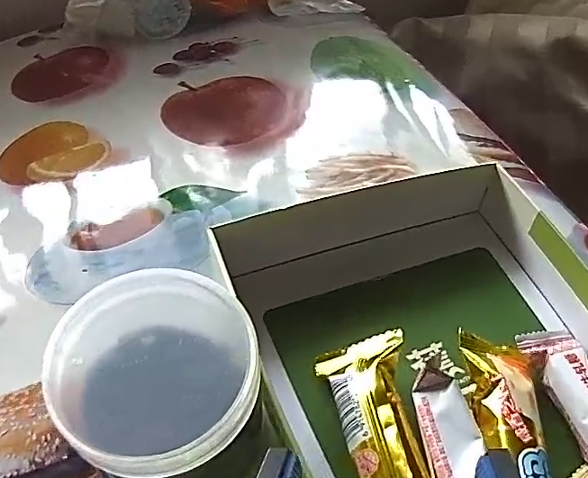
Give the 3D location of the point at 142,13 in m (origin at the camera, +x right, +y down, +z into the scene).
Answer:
(-0.128, -0.186, 0.418)

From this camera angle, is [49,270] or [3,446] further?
[49,270]

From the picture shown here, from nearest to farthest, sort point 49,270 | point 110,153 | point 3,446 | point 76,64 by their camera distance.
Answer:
point 3,446 → point 49,270 → point 110,153 → point 76,64

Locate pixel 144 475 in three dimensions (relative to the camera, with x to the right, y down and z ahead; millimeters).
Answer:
(-44, 64, 142)

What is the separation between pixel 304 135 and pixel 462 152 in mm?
96

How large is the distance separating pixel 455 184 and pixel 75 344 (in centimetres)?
18.8

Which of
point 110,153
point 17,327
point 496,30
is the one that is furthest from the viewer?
point 496,30

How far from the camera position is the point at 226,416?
0.15 m

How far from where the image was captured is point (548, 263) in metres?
0.24

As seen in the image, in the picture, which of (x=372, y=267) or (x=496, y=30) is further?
(x=496, y=30)

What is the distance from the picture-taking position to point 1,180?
0.31 meters

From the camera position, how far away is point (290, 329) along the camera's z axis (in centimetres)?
23.4

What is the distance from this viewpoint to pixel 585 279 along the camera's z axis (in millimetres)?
218

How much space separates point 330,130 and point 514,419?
21.4 cm

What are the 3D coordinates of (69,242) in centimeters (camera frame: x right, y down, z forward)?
(-11.7, -0.1, 27.4)

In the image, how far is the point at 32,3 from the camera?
0.47m

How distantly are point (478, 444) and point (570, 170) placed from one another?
1.497 feet

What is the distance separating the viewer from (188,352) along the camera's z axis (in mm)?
163

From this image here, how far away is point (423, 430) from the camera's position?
0.18 m

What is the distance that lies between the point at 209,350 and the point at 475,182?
168 mm

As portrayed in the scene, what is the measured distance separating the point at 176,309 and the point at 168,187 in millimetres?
141

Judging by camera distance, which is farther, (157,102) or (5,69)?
(5,69)

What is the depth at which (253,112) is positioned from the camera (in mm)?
354
